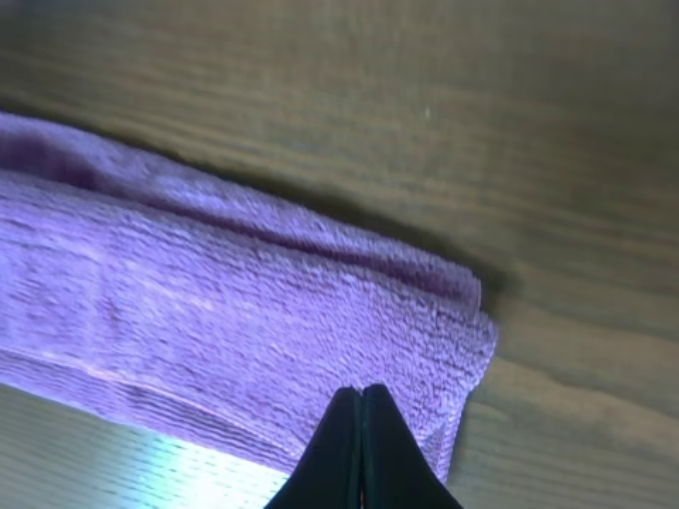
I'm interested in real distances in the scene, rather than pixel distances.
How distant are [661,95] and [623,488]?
154 mm

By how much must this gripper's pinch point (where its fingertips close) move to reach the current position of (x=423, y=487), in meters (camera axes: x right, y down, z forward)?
(0.008, -0.004, -0.035)

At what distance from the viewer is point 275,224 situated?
0.603ft

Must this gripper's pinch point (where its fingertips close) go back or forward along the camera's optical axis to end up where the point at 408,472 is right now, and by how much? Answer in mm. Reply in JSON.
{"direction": "back", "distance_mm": 33}

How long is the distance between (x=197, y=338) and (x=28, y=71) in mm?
155

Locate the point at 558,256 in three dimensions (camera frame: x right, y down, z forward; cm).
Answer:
(8.7, 0.1, 17.9)

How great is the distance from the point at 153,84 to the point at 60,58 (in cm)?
5.0

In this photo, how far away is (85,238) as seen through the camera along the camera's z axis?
0.588 ft

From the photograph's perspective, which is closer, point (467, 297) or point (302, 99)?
point (467, 297)

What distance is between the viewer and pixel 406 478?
0.061 m

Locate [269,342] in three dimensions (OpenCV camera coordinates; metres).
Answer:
(-0.027, 0.034, 0.179)

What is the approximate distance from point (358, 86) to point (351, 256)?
2.87 inches

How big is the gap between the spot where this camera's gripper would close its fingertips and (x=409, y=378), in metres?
0.071

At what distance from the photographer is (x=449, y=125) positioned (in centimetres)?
18.6

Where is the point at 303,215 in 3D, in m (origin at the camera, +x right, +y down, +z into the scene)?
(-0.014, -0.016, 0.185)

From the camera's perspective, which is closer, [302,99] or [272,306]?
[272,306]

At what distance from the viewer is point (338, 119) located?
0.638 feet

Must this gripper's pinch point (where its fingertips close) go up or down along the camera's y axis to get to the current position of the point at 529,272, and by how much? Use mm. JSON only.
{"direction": "up", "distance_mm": 27}

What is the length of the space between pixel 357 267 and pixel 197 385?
3.22 inches

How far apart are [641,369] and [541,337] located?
0.040 metres

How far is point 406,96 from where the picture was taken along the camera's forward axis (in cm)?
18.9

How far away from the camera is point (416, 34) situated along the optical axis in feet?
0.617

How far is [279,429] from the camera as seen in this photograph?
0.180 metres

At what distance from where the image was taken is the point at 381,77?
0.191 m

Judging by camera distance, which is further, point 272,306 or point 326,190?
point 326,190
